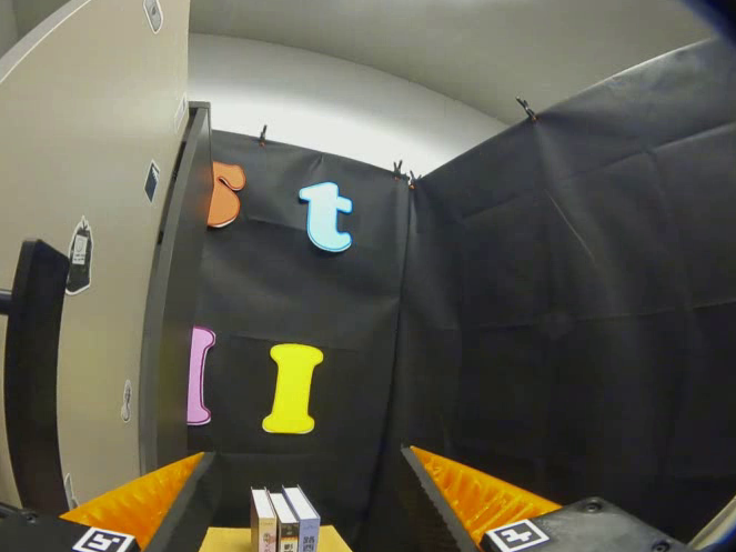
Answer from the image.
Checking: how far is the point at (304, 462) from my camera right now?
A: 57.2 cm
B: 93.6 cm
Answer:
B
Is the point at (234, 390) further away from the camera than the point at (346, 38)?
A: Yes
B: No
Answer:
B
Which lies at the greater depth: the point at (370, 120) or the point at (526, 341)?
A: the point at (370, 120)
B: the point at (526, 341)
Answer:
A
What margin of depth does the point at (573, 273) have over the point at (152, 434)?
A: 9.3 cm
B: 4.7 cm
C: 37.4 cm
D: 18.7 cm
Answer:
C
